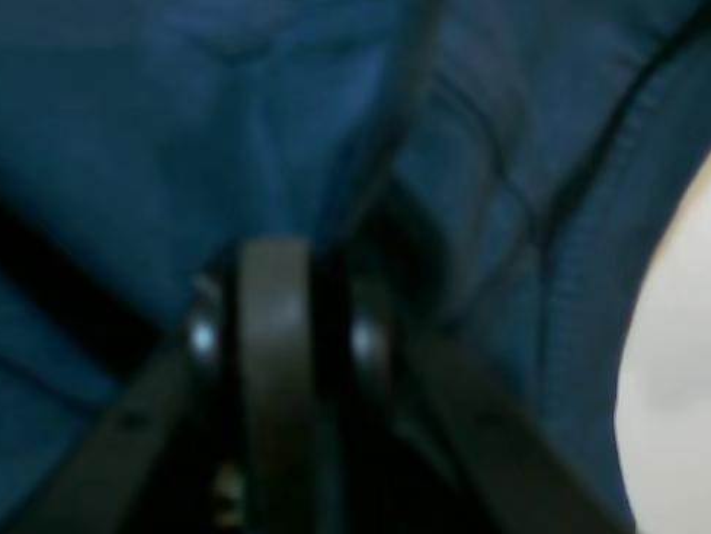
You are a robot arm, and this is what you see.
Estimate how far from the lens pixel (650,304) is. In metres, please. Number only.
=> 0.217
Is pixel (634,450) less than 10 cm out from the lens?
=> No.
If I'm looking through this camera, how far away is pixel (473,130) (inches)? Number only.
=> 6.2
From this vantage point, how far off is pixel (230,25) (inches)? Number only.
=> 6.7
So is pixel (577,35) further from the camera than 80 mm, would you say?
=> Yes.
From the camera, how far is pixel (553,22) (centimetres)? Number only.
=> 18.8
